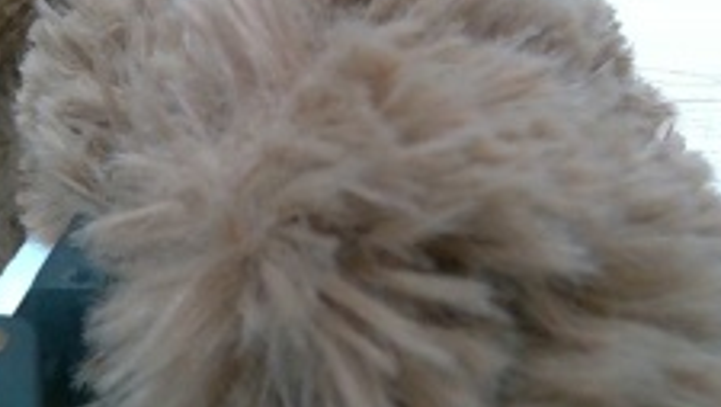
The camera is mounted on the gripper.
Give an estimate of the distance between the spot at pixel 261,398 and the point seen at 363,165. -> About 2.5cm.
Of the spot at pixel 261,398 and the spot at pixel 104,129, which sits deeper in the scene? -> The spot at pixel 104,129 is the farther one.
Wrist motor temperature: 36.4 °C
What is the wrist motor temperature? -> The wrist motor temperature is 36.4 °C.
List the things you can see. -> I can see a fluffy tan furry object, some dark bluish parts at the lower left edge, and a pale background.
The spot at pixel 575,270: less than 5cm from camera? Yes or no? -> no
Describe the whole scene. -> A fluffy, light brown furry material fills most of the view and looks a bit blurry. Dark bluish parts show at the lower left, and there is a bright, pale area at the upper right.
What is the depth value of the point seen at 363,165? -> About 7.0cm from the camera.
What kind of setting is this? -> The setting is hard to make out because the view is mostly blocked, with only a bright, pale area showing at the upper right.
